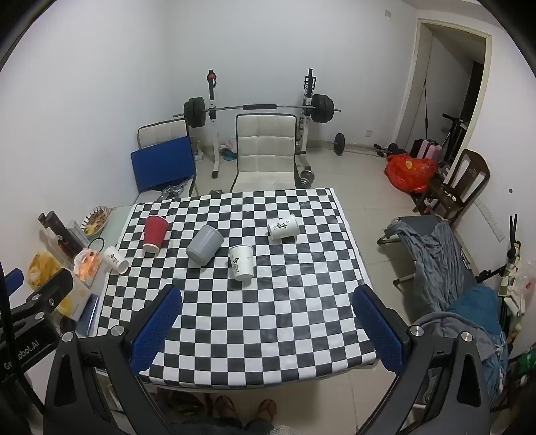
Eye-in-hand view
Horizontal move in the image needed to bring the red cup near (155, 230) to the white paper cup near (241, 254): right.
The displacement taking the red cup near (155, 230) to the grey cup near (207, 240), expressed in the camera's left/right, up/down and forward/back, is 20.0cm to the right, 2.9cm down and 3.3cm back.
